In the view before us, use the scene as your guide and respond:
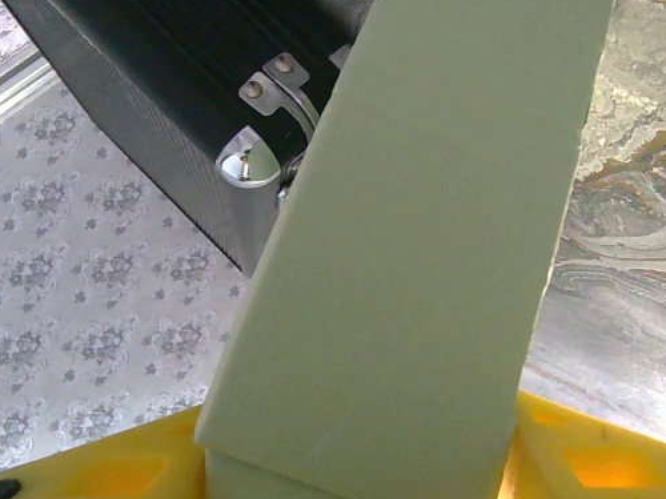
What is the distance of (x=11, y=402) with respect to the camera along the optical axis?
0.59 metres

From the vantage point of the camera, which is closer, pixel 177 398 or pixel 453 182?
pixel 453 182

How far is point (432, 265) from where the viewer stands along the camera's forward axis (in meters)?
0.08

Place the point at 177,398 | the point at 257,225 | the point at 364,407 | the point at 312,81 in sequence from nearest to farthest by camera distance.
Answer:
the point at 364,407
the point at 312,81
the point at 257,225
the point at 177,398

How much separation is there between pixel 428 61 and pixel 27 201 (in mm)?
654

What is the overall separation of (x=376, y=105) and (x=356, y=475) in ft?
0.18

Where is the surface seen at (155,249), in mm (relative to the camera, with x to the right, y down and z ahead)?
(-213, -1, 636)

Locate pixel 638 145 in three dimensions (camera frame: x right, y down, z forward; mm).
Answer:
(74, -25, 121)

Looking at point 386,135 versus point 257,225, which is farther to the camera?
point 257,225

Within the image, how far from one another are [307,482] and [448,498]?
0.064 ft

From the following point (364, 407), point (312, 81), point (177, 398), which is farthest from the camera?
point (177, 398)

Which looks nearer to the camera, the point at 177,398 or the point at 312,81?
the point at 312,81

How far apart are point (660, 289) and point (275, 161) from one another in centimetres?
12.6

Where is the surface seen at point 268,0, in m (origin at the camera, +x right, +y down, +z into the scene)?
(-0.022, -0.083, 0.171)

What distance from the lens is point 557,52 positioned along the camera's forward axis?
0.274ft

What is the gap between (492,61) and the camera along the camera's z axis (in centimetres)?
8.2

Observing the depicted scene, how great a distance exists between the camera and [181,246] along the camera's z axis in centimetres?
64.1

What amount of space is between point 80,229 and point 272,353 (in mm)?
623

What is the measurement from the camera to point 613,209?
145mm

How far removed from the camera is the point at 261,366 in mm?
74

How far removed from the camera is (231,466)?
0.07 metres

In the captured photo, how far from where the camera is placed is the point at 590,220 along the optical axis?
0.16m

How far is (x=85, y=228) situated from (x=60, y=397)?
7.59 inches
